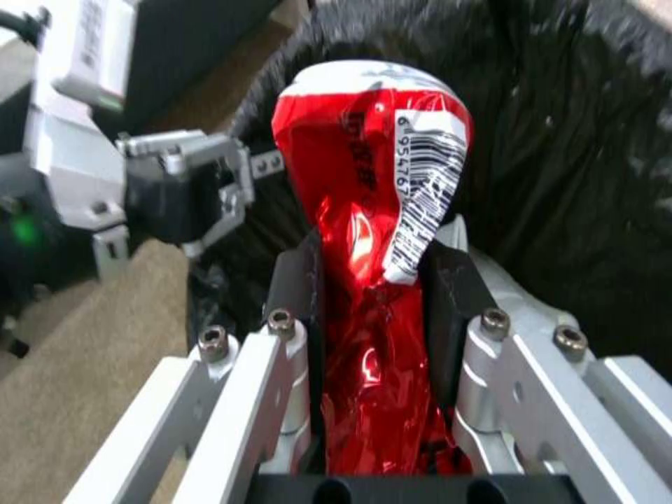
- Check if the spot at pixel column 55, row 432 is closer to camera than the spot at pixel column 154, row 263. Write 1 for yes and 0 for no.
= 1
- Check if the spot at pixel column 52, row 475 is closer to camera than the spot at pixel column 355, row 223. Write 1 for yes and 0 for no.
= 0
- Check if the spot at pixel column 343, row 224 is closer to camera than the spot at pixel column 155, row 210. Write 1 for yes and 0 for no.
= 1
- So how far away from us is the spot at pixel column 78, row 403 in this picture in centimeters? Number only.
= 65.2
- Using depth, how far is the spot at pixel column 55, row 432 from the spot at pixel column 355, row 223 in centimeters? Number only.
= 79.4
